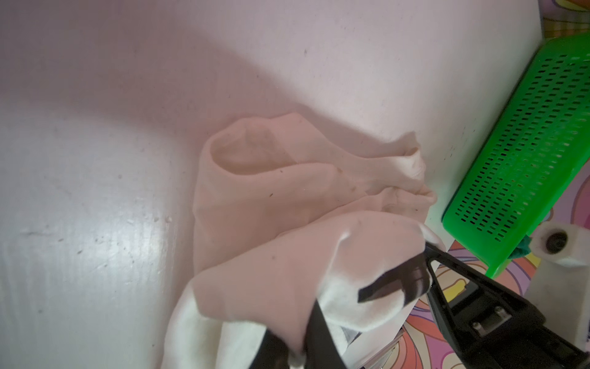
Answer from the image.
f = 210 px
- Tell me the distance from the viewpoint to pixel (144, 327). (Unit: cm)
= 13
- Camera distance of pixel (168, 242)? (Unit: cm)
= 12
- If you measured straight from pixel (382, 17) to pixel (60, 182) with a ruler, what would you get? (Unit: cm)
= 18
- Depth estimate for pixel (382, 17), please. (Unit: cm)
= 13
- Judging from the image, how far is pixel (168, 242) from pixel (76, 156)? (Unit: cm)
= 6
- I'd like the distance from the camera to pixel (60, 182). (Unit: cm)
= 8
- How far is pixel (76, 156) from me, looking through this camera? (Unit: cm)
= 8
